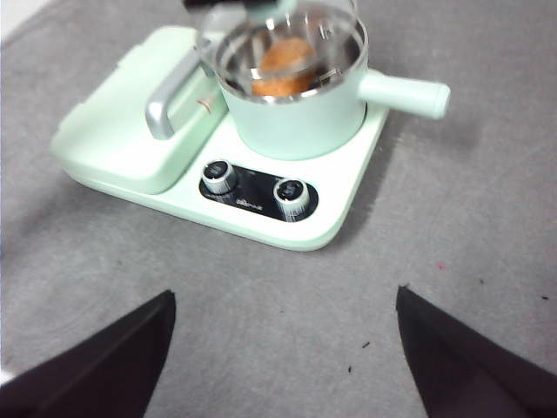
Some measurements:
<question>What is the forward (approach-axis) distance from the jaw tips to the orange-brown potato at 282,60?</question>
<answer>309 mm.</answer>
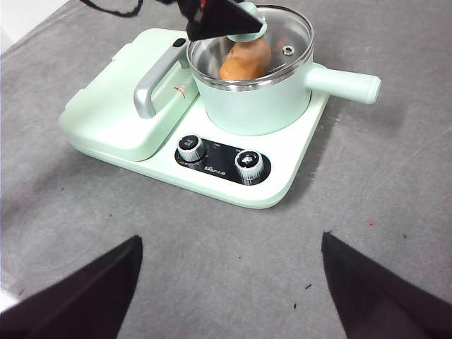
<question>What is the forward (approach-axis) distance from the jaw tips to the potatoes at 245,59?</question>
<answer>306 mm.</answer>
